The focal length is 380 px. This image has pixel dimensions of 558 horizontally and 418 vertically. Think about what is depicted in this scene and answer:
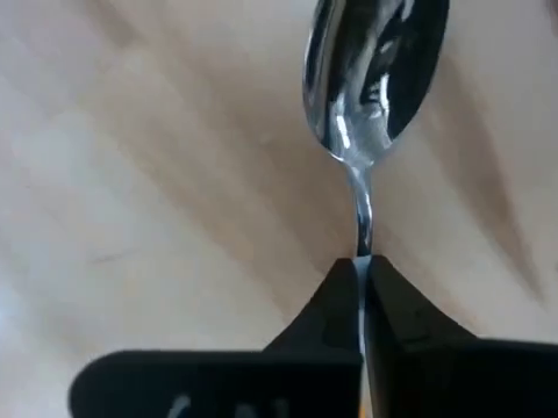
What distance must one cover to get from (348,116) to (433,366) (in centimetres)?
6.3

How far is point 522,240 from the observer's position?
0.104 metres

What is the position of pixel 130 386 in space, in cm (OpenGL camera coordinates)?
(-1.3, -1.6, -3.5)

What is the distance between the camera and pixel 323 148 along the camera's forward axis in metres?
0.102

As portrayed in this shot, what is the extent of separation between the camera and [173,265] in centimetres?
11.5

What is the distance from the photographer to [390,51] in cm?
8.8

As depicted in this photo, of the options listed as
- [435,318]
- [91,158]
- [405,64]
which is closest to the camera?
[435,318]

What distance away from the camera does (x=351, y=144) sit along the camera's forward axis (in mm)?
96

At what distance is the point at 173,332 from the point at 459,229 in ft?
0.304

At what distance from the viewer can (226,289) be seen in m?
0.116

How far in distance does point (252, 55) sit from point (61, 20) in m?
0.049

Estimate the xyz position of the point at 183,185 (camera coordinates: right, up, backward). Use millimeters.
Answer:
(-26, 7, -109)

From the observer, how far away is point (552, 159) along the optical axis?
0.318 feet

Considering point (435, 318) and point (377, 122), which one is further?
point (377, 122)

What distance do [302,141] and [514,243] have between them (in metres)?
0.069

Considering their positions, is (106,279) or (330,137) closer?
(330,137)

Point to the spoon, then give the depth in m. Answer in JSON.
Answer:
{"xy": [373, 70], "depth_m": 0.089}

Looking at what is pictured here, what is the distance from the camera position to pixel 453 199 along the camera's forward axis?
10.2cm
